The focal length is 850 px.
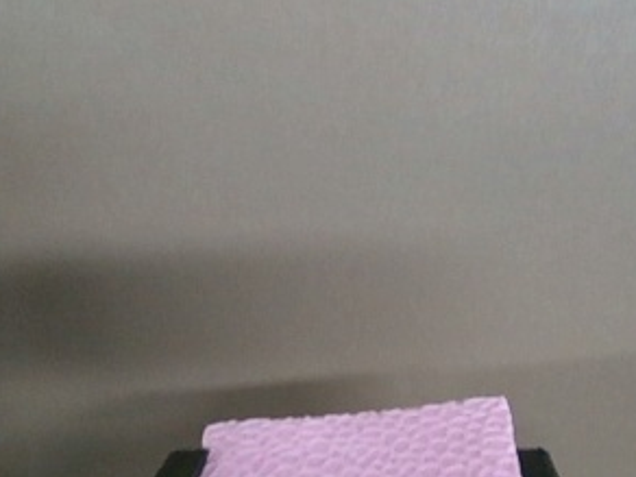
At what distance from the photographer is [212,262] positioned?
240mm

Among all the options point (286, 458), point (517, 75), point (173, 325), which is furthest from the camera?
point (173, 325)

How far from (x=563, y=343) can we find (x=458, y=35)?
0.297 ft

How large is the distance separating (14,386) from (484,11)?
16.8cm

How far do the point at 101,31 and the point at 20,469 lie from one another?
0.126 meters

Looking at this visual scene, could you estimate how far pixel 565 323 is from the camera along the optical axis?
0.233 meters

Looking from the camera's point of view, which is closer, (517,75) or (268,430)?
(268,430)

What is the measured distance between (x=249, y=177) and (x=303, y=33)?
42 mm

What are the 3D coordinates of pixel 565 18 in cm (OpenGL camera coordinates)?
(6.7, 6.0, -21.9)

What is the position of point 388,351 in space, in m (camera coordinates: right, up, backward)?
(0.020, -0.032, -0.239)

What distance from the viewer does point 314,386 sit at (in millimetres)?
243

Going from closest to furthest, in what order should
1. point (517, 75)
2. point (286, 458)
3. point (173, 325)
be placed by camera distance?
point (286, 458) < point (517, 75) < point (173, 325)

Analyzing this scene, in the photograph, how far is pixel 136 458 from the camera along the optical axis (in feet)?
0.827

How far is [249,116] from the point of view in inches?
9.17

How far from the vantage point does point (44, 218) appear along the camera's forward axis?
0.244 m

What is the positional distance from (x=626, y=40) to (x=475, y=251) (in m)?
0.071

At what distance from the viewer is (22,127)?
0.240 metres

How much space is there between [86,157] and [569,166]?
0.133 m

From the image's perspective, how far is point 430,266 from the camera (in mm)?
234

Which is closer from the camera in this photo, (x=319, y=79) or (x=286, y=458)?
(x=286, y=458)

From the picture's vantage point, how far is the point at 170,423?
0.817ft

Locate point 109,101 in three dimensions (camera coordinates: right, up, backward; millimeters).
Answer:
(-56, 38, -237)
